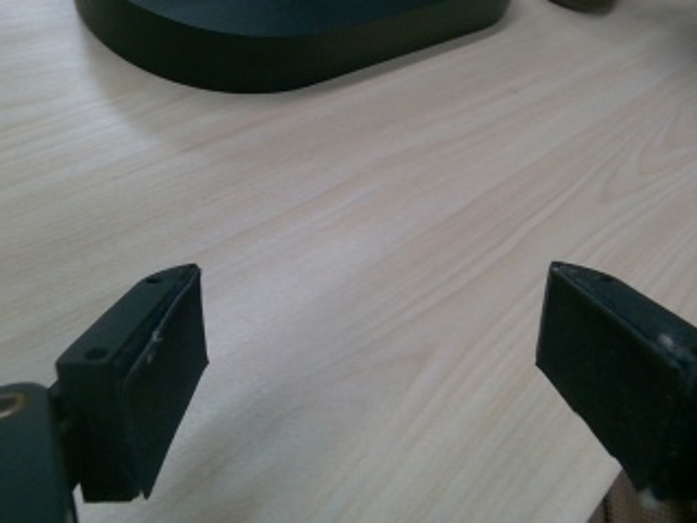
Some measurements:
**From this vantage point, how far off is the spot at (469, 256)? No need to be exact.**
roughly 20 centimetres

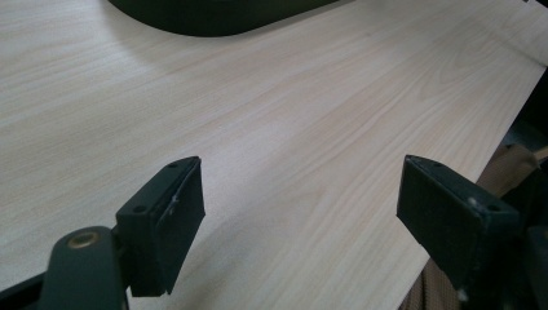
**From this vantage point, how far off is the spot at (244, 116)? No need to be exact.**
roughly 18 centimetres

